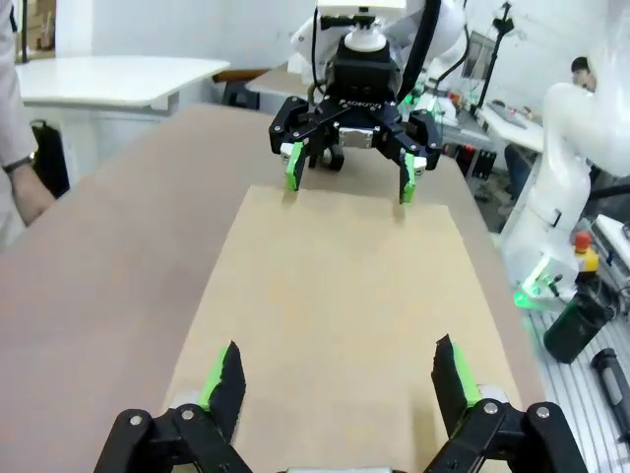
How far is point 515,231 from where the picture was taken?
628mm

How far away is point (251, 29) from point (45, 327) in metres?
2.889

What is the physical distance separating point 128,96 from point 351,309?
80.9 centimetres

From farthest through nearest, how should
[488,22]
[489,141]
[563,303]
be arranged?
[488,22]
[489,141]
[563,303]

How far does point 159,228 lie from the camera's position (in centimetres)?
37.6

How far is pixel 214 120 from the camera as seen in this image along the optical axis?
65.0cm

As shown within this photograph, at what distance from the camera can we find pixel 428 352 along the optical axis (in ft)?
0.605

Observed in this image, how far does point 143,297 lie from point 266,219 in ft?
0.459

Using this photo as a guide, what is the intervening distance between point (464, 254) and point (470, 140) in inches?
55.59

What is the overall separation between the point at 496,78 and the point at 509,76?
128 millimetres

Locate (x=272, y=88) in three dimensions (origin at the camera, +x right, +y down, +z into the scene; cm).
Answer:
(-19.2, -67.6, 146.6)

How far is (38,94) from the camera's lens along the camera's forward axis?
703mm

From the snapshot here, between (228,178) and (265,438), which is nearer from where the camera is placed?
(265,438)

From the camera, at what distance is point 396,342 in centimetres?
18.8

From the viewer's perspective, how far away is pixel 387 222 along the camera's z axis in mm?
288

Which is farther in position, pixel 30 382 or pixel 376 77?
pixel 376 77

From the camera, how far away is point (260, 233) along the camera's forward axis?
258 millimetres

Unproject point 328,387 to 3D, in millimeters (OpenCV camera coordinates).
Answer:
(6, 70, 161)

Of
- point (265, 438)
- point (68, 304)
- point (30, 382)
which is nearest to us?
point (265, 438)

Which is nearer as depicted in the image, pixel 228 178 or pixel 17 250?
pixel 17 250

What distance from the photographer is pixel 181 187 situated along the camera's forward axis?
0.446m

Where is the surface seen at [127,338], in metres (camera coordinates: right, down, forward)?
(-0.156, 0.080, 0.260)

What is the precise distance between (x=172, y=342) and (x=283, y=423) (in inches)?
6.38
